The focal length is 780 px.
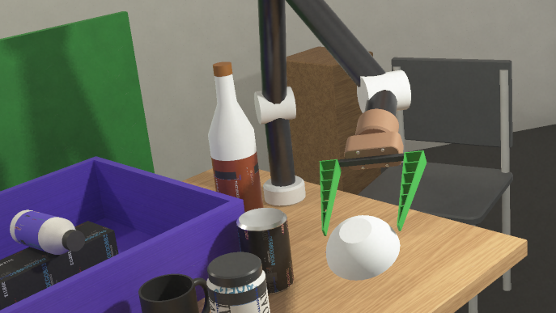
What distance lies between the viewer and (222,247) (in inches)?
45.75

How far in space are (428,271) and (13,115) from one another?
977 mm

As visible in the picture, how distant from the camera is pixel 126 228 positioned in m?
1.412

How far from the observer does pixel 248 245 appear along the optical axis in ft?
3.657

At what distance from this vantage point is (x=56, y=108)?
1.737 m

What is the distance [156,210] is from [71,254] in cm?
18.8

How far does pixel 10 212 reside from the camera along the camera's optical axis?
132.8cm

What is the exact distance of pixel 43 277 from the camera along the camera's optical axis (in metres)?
1.158

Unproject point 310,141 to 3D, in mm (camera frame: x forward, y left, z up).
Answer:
(2870, -119, 57)

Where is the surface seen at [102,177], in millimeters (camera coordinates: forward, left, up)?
(1428, 321, -38)

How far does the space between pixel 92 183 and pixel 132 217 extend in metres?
0.107

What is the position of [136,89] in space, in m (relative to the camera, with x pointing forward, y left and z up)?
(1.878, 0.342, 0.162)

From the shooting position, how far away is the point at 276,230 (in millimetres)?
1106

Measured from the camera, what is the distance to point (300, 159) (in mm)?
2941

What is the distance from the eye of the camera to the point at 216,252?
115.4 cm
